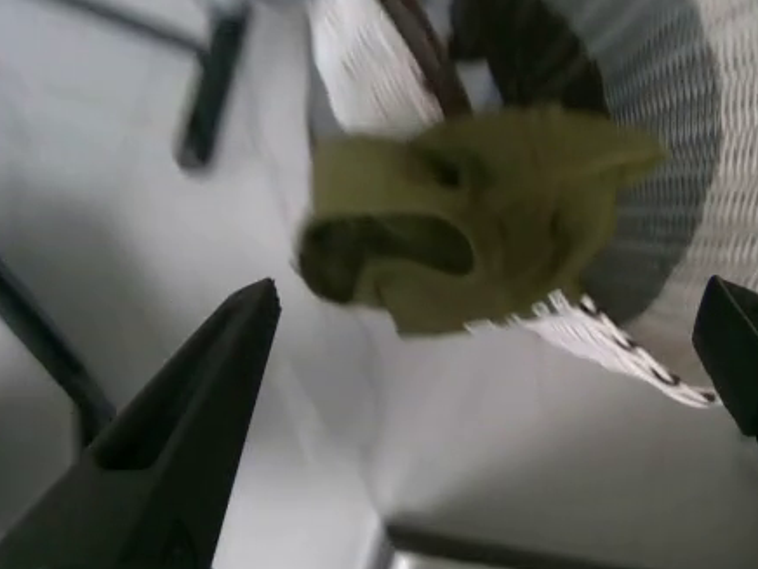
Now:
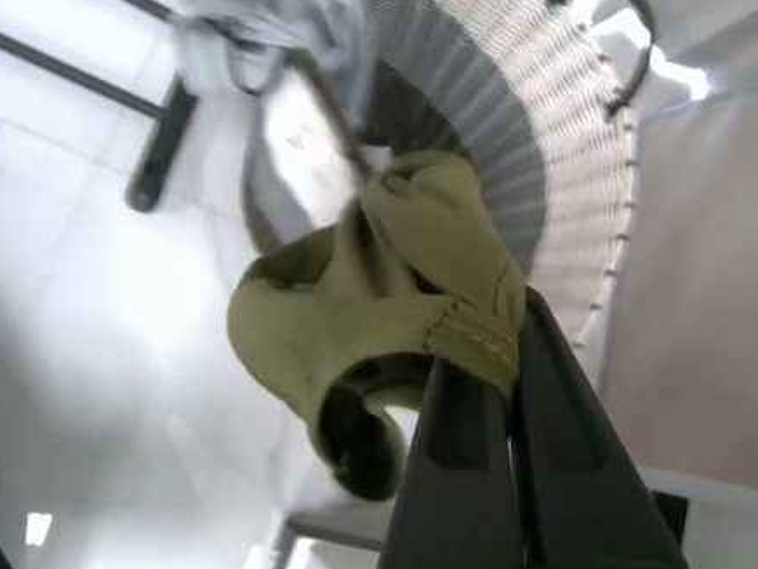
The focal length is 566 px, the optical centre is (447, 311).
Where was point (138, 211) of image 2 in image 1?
[189, 169]
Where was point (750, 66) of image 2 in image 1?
out of view
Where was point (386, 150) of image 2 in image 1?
[485, 74]
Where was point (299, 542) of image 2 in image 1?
[398, 563]
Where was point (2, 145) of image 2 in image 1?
[24, 104]
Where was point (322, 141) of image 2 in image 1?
[392, 65]
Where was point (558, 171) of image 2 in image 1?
[744, 79]
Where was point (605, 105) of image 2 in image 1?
out of view
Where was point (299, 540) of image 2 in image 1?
[398, 560]
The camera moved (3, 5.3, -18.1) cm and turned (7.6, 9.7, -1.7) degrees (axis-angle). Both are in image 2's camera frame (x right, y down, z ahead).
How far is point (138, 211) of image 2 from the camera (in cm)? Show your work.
Match in image 1: (189, 169)
Lens distortion: small
Corrected for the turn = (189, 169) rotated by (-7.6, -9.7, 1.7) degrees = (75, 227)
Parallax in x = 75 - 138 = -63 px
Pixels from centre = 75 - 447 = -372 px
Depth = (focal length * move right - pixels from centre * move ahead) / parallax = (566 * 3 - (-372) * (-18.1)) / (-63) = (1698 - 6733.2) / (-63) = -5035.2 / (-63) = 79.9 cm
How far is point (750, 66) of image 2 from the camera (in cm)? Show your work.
Match in image 1: out of view, so can't triangulate
Depth: about 127.0 cm
